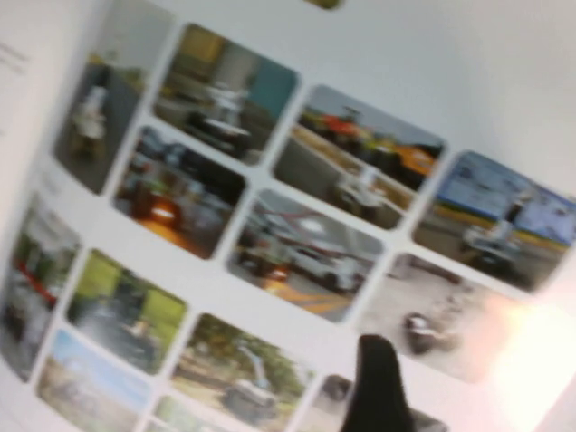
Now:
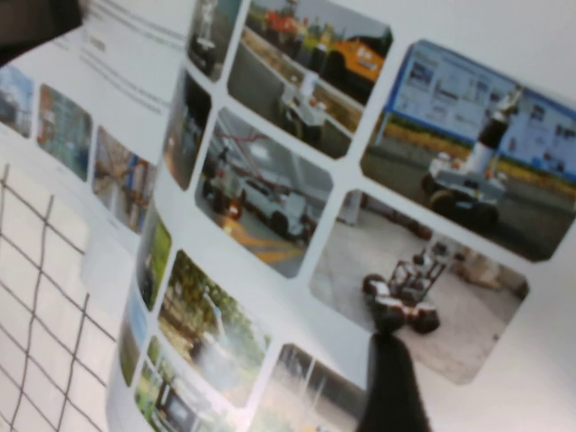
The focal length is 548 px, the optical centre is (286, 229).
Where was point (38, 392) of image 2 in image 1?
out of view
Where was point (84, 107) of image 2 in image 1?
out of view
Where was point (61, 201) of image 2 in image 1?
out of view
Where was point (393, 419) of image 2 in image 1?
on the gripper
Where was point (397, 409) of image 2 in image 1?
on the gripper
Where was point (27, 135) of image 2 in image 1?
out of view
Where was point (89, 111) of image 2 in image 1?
out of view
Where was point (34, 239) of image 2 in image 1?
out of view
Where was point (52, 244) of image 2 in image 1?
out of view
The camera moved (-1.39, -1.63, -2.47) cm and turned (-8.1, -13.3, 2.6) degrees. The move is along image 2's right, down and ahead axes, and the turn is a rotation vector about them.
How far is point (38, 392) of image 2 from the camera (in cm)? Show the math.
Match in image 1: out of view, so can't triangulate
Depth by eye ≈ 42.0 cm
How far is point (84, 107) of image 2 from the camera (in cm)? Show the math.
Match in image 1: out of view, so can't triangulate
Depth by eye ≈ 29.8 cm
